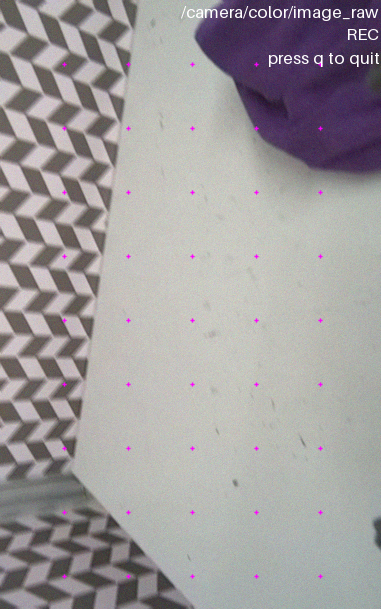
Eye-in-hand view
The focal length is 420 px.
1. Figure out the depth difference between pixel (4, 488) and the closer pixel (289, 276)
15.1 centimeters.
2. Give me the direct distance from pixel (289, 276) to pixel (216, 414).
10.9 centimeters.
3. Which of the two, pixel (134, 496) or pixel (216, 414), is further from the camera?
Pixel (134, 496).
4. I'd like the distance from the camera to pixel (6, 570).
35.5 centimeters.
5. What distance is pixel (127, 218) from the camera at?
42.9 centimeters.
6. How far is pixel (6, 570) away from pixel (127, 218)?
36.0 centimeters.
